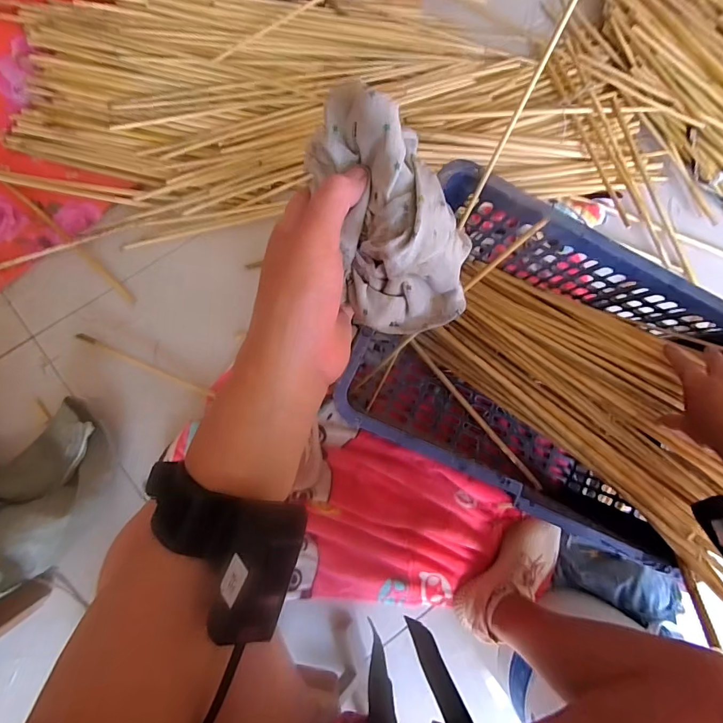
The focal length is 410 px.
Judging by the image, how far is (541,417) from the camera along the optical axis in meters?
0.60

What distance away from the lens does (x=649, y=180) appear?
31.61 inches

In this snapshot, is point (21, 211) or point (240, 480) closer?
point (240, 480)

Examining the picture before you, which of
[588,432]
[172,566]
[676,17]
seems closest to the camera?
[172,566]

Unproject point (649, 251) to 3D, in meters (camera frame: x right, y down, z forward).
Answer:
(0.572, -0.218, 0.825)

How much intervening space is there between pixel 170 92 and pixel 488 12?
636 millimetres

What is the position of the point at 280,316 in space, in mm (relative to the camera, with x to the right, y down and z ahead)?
(-40, -22, 204)

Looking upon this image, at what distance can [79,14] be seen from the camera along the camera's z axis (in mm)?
730

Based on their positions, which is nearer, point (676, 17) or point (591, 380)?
point (591, 380)

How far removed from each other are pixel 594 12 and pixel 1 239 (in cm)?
119.0

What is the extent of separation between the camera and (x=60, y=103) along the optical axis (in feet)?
2.38

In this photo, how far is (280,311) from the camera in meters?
0.20

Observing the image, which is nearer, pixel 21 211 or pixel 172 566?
pixel 172 566

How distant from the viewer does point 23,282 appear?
729 mm

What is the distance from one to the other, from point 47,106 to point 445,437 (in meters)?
0.91

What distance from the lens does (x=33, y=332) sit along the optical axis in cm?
73.4

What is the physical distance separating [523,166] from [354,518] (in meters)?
0.72

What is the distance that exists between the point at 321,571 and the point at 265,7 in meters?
1.01

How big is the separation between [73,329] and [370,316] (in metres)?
0.71

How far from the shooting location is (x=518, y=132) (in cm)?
78.8

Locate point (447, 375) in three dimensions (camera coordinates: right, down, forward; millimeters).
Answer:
(151, 24, 729)

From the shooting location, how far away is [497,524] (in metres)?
0.76

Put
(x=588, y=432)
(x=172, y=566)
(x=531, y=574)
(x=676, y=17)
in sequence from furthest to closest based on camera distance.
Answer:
(x=676, y=17), (x=531, y=574), (x=588, y=432), (x=172, y=566)
